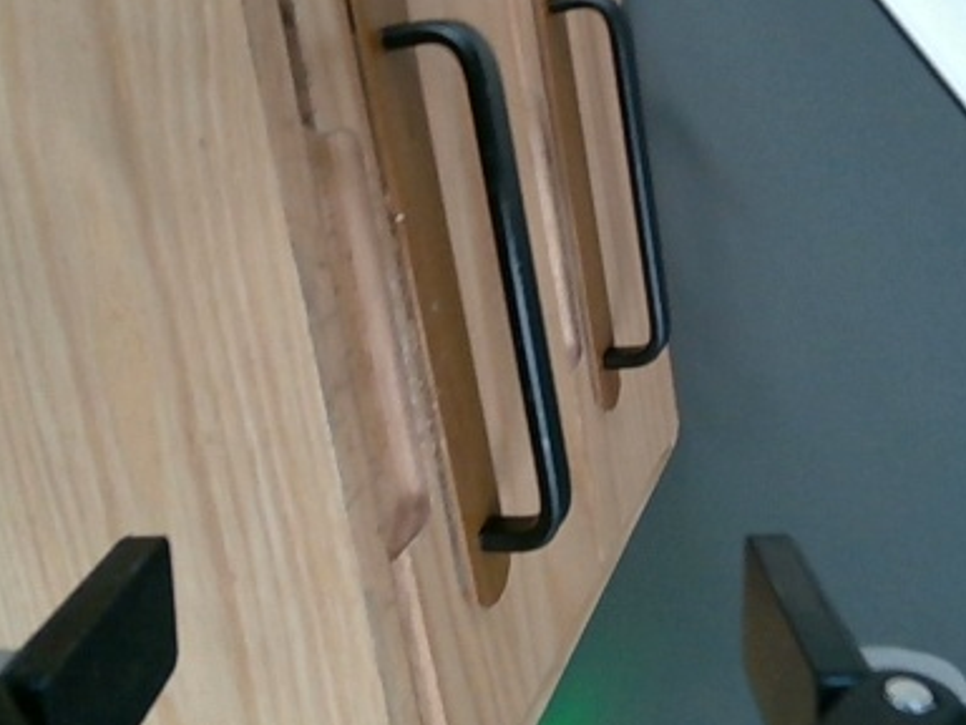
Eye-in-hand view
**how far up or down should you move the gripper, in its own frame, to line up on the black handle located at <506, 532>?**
Down 66 mm

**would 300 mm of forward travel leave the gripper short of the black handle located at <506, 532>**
No

